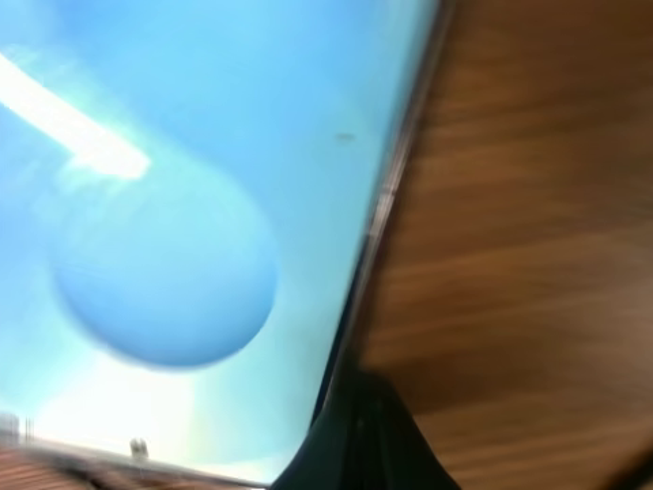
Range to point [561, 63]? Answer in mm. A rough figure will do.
72 mm, roughly.
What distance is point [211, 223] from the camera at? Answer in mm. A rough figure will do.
About 81 mm from the camera.
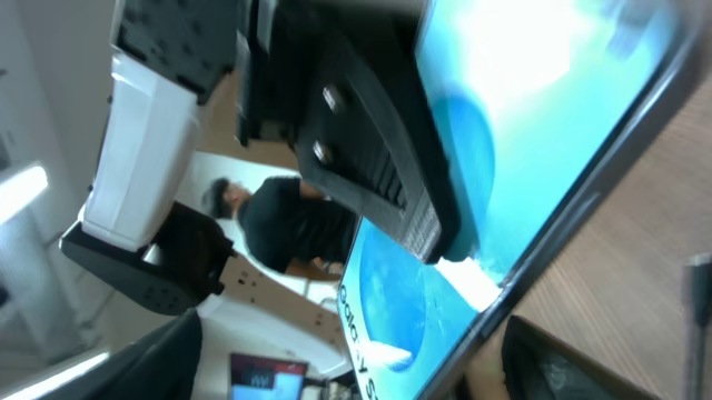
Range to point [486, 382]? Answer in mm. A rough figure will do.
418 mm, roughly.
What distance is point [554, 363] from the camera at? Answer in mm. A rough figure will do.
About 70 mm from the camera.
